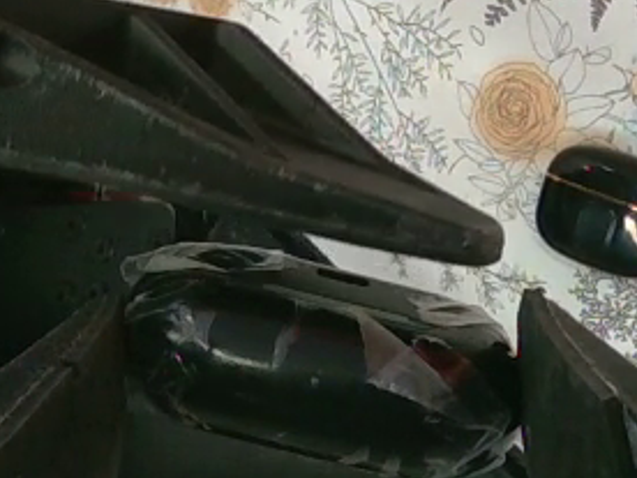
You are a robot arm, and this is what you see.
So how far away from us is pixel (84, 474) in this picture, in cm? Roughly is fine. 12 cm
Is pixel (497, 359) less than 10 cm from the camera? no
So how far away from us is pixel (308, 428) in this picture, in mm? 135 mm
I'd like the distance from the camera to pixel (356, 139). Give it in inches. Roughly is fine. 6 in
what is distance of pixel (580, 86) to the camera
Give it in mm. 352 mm
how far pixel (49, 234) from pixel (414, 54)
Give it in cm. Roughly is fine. 25 cm
